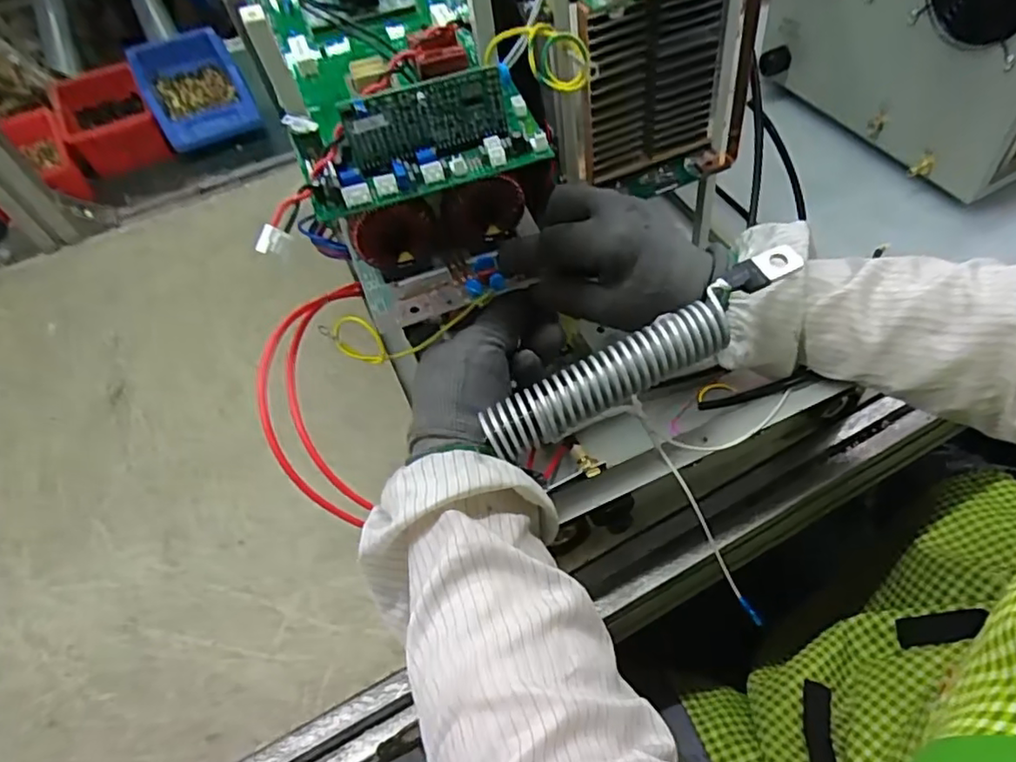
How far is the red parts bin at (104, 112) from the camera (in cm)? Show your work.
Edges: (90, 70), (128, 174)
True span ≈ 12.8 cm
Span in the image = sqrt((128 - 90)^2 + (174 - 70)^2) = 111 px
Focal length ≈ 610 px
Depth = focal length * true span / span in the image = 610 * 12.8 / 111 = 70.3 cm
